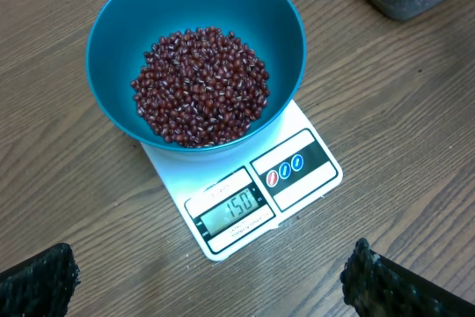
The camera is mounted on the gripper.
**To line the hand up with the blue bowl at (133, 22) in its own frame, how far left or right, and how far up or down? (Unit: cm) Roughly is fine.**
7 cm to the left, then 7 cm up

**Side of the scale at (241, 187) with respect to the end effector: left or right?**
right

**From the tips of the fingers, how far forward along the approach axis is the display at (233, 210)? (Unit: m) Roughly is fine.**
0.15 m

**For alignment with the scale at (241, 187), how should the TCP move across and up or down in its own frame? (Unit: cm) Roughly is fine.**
2 cm to the right, then 7 cm down

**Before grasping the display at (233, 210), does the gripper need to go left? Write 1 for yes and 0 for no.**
0

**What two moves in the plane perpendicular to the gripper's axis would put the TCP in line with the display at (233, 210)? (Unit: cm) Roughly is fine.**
2 cm to the right, then 9 cm down

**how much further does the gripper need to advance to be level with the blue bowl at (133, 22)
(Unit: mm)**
210 mm

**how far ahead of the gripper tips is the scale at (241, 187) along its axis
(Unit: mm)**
158 mm

